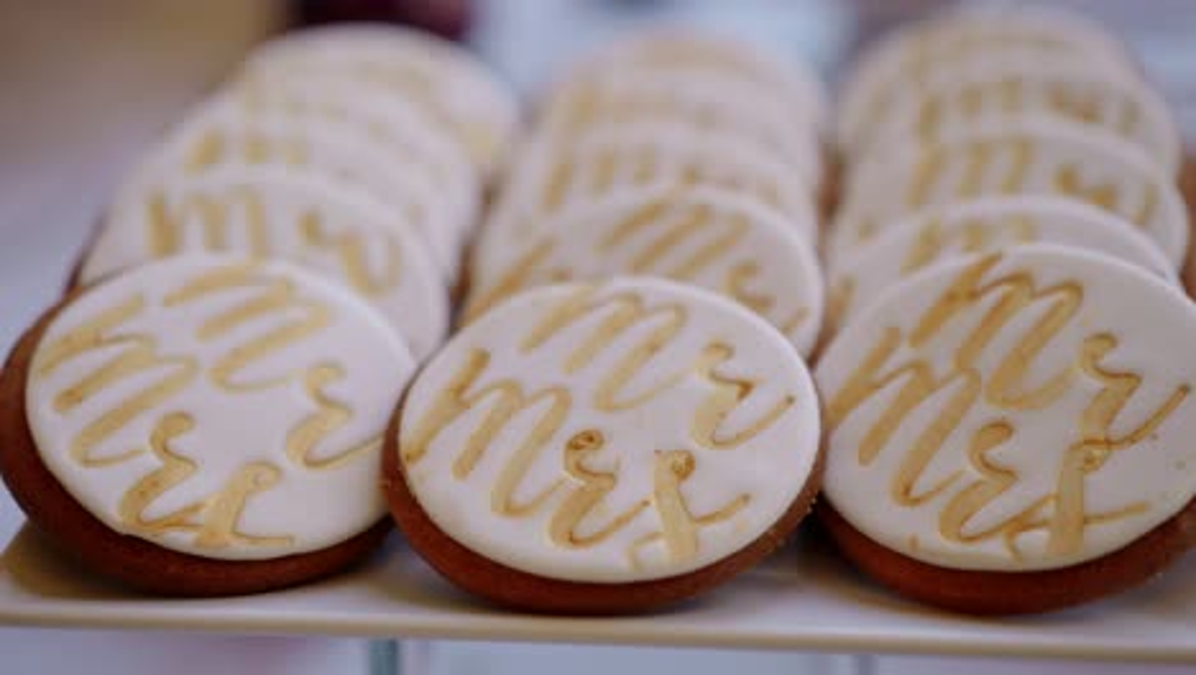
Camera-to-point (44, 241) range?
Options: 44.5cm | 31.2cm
44.5cm
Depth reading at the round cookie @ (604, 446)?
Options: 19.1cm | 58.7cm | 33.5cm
33.5cm
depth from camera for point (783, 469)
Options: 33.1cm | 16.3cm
33.1cm
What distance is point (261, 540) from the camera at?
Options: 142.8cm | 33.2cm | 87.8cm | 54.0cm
33.2cm
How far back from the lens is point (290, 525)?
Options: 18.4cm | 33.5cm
33.5cm
